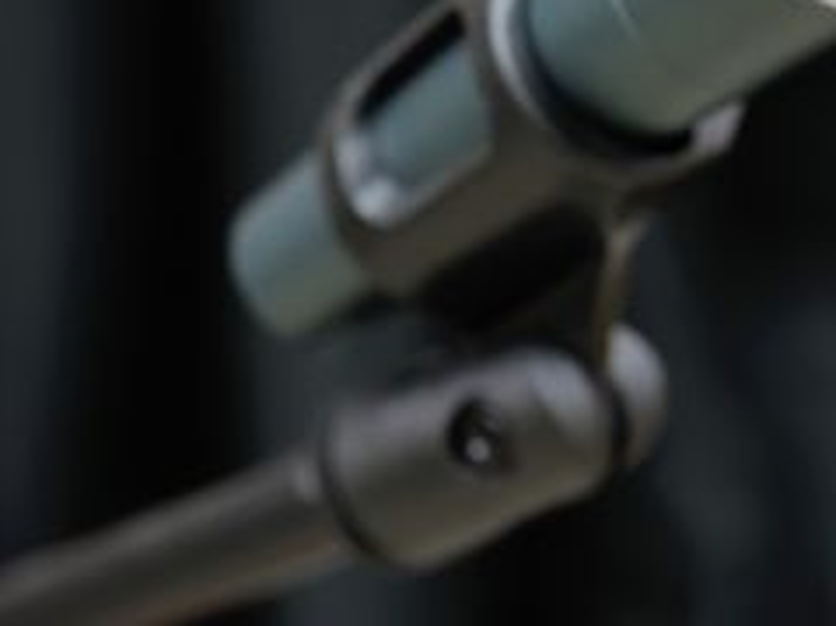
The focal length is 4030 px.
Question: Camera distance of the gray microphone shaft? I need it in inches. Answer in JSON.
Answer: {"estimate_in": 20.6}

